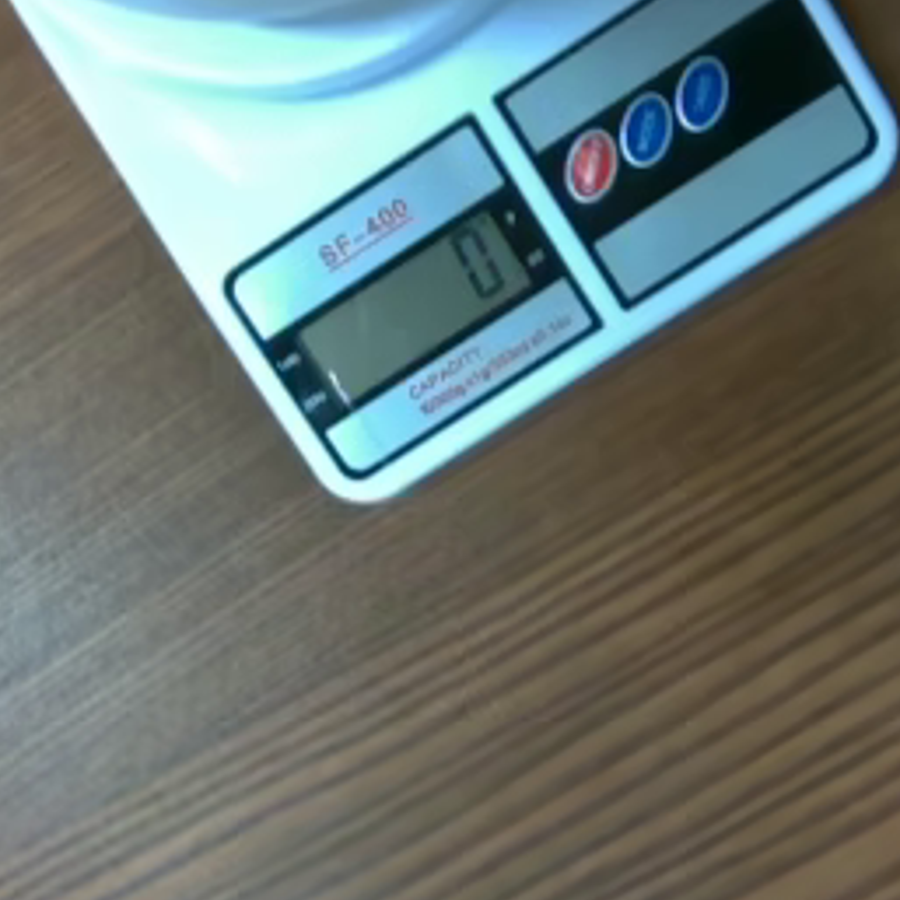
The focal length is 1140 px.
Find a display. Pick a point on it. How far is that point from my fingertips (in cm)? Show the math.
Where the fingertips would meet: at (453, 862), depth ≈ 9.5 cm
Display: at (457, 278), depth ≈ 25.5 cm
Forward = object depth - fingertip depth = 25.5 - 9.5 = 16.0 cm
Right of the fingertips ≈ -0.1 cm
Down from the fingertips ≈ -7.4 cm
Total distance = sqrt(forward^2 + right^2 + down^2) = sqrt(16.0^2 + (-0.1)^2 + (-7.4)^2) = 17.6 cm
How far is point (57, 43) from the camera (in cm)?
25.6
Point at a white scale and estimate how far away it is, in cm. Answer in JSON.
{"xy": [457, 176], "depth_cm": 25.2}
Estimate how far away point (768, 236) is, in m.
0.253
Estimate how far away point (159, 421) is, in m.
0.281
